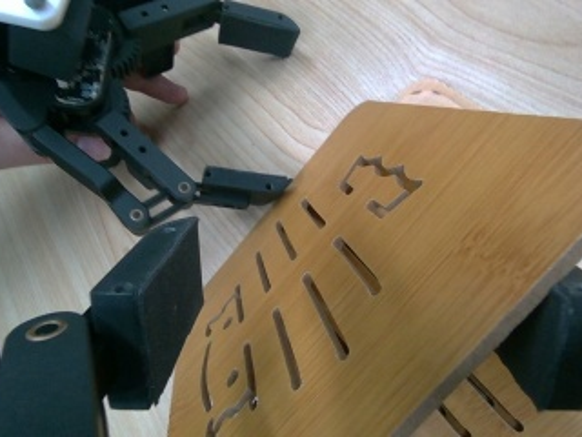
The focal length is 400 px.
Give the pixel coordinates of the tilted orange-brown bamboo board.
(422, 274)
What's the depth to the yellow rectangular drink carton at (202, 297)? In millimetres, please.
This photo doesn't show any yellow rectangular drink carton.
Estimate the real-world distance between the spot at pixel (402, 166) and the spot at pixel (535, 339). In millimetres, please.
50mm
